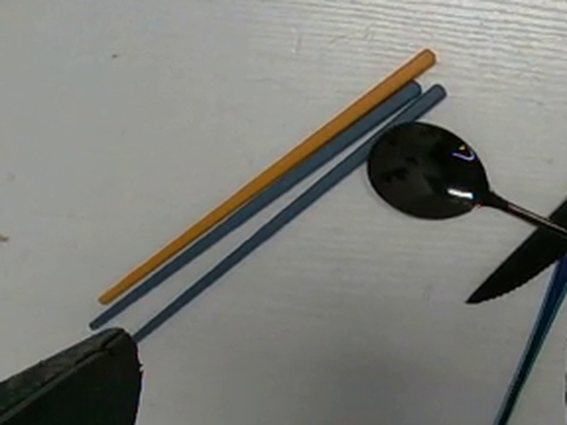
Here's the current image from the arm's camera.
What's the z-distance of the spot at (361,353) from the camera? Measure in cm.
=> Approximately 35.0cm.
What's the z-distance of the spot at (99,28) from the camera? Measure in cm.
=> Approximately 35.8cm.
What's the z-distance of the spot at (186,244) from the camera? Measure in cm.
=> Approximately 36.1cm.
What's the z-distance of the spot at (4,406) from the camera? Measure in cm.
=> Approximately 10.7cm.
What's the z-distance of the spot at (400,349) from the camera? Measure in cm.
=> Approximately 34.6cm.
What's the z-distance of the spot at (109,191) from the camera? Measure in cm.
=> Approximately 36.6cm.
